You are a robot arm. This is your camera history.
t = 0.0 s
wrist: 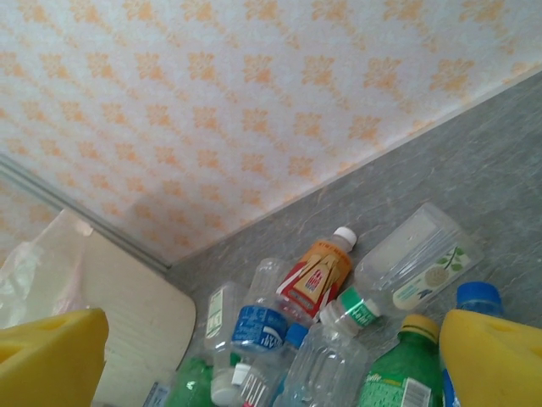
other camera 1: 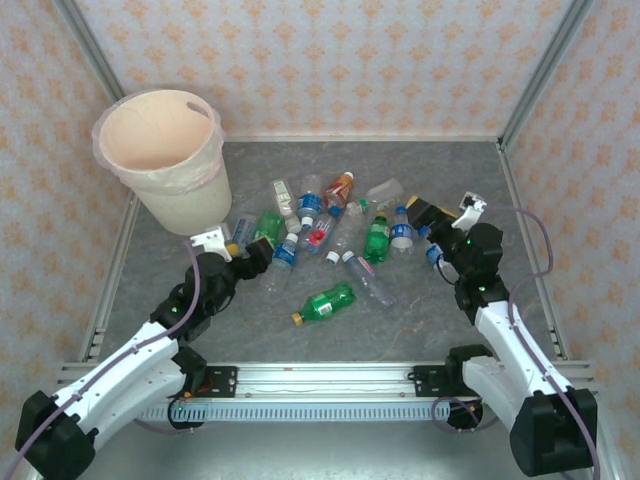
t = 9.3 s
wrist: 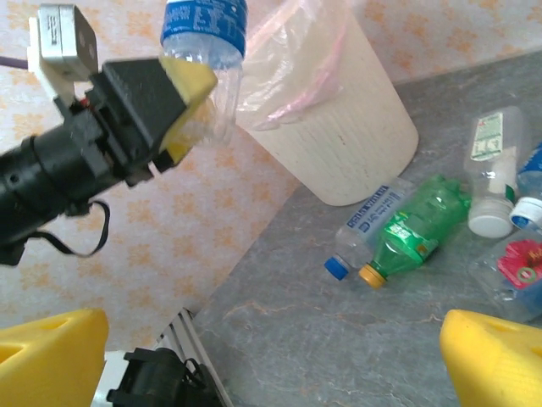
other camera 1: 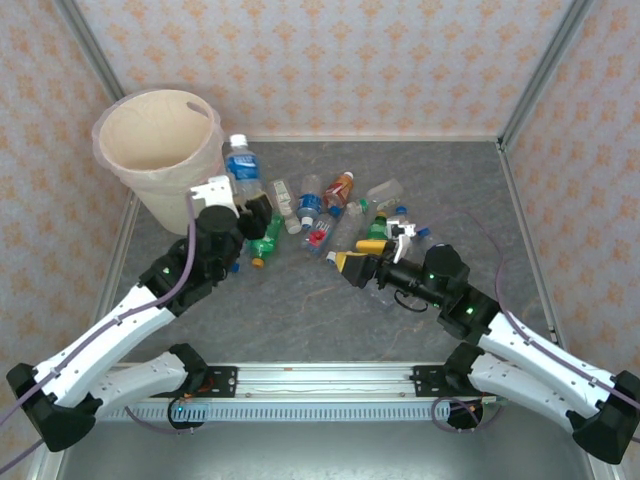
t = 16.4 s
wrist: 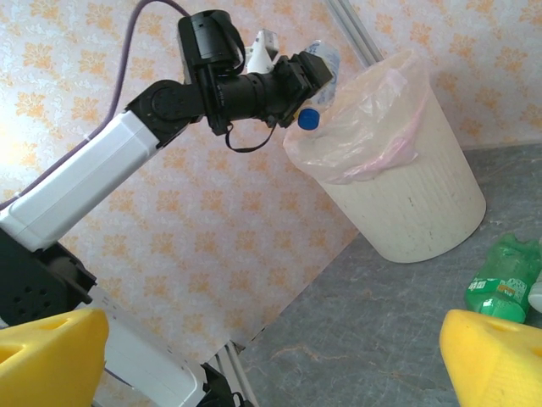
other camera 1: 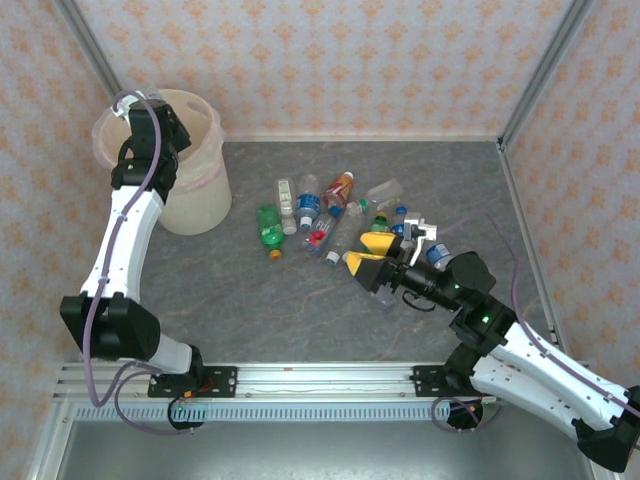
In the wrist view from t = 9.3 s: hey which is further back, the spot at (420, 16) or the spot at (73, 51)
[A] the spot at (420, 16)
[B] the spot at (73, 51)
A
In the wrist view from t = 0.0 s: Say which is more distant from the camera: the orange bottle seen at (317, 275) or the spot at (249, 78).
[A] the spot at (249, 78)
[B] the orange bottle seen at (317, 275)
A
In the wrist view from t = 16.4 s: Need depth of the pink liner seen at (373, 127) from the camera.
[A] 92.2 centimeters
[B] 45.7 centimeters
B
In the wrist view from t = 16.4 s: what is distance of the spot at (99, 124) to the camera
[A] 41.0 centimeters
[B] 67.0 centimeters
B
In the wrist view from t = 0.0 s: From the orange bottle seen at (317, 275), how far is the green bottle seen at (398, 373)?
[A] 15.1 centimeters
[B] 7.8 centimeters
A
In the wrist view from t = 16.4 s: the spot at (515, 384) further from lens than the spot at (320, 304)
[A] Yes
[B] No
B
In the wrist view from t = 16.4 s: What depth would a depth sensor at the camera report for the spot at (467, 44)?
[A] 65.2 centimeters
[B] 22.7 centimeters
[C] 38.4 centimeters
A
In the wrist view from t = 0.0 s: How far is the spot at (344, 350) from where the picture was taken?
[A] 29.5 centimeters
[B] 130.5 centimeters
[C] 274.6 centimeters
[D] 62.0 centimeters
A
